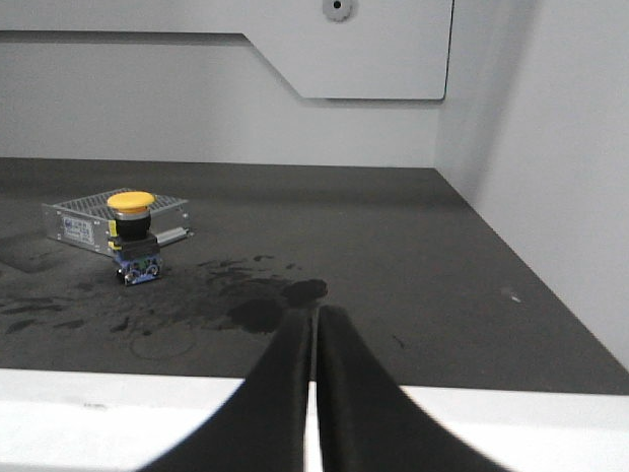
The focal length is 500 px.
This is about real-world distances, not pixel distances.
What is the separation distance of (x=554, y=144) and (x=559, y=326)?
0.171 metres

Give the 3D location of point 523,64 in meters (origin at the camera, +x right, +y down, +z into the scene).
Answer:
(0.224, -0.184, 0.535)

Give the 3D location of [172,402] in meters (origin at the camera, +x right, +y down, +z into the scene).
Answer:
(-0.073, 0.086, 0.263)

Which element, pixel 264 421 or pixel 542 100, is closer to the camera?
pixel 264 421

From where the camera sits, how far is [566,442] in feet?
0.793

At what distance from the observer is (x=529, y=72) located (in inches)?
20.57

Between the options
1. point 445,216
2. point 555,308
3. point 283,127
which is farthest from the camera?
point 283,127

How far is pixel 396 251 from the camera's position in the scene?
53.9 cm

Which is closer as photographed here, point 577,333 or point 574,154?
point 577,333

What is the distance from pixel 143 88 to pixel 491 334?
2.708ft

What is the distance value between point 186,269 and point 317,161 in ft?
1.843

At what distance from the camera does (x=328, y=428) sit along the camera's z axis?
9.1 cm

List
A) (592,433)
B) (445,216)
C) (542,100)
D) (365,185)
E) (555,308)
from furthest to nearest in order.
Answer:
(365,185) > (445,216) > (542,100) > (555,308) > (592,433)

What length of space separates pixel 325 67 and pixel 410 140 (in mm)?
220

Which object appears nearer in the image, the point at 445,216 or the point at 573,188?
the point at 573,188

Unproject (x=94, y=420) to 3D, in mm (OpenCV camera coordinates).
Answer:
(-108, 91, 251)

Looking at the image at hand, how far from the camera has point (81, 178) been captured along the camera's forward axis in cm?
85.1

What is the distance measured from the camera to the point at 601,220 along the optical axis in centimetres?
37.9

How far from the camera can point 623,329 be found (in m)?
0.345

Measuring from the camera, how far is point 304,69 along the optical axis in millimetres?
912

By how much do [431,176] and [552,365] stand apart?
606mm

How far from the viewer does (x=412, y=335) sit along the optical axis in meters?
0.374

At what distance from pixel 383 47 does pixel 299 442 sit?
2.985 ft
